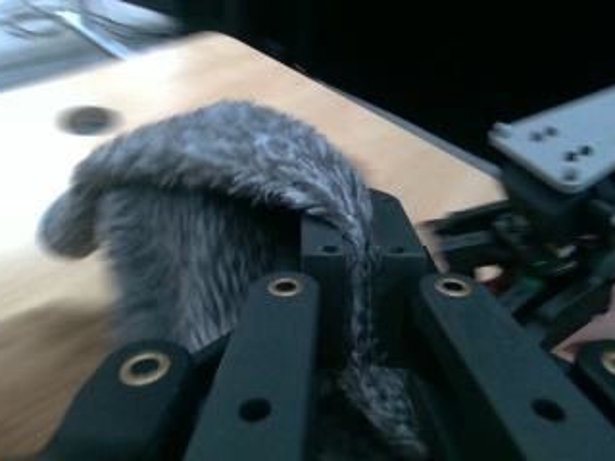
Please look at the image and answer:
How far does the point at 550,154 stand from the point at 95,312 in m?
0.269

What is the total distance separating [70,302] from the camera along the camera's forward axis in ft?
0.877

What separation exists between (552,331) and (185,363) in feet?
0.593

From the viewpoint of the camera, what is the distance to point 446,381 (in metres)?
0.070

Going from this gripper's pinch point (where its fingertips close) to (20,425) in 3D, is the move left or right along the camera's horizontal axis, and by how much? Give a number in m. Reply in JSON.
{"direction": "left", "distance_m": 0.155}

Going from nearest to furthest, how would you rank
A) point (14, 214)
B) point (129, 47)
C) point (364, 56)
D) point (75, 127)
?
point (14, 214), point (75, 127), point (364, 56), point (129, 47)

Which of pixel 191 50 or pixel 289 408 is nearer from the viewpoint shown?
pixel 289 408

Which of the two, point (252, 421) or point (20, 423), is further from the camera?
point (20, 423)

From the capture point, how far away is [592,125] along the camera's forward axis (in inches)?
7.10

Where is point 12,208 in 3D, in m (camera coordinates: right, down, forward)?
(-0.217, -0.016, 0.312)

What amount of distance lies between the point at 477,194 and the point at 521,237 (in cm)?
21.1

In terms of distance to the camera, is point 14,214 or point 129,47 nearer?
point 14,214

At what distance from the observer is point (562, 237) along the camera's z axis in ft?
0.602

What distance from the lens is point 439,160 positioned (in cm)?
44.2

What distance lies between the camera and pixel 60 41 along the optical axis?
167.9cm

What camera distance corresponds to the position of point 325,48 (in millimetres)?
1348

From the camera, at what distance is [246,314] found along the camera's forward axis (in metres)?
0.070

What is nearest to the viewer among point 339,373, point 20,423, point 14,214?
point 339,373

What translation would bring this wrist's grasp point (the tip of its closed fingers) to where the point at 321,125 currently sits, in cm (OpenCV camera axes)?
(0.8, -10.9, 34.5)

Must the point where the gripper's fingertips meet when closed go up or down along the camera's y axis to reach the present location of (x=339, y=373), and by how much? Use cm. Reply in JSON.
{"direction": "down", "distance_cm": 3.5}

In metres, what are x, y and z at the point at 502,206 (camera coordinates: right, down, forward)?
(0.110, -0.014, 0.231)

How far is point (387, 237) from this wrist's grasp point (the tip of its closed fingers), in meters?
0.020

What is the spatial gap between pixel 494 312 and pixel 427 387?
0.058 feet

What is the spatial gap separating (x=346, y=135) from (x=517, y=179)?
0.274 meters

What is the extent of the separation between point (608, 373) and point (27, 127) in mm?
447

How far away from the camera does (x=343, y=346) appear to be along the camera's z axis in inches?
3.44

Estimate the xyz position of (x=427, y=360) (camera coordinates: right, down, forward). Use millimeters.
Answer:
(22, 24, 76)
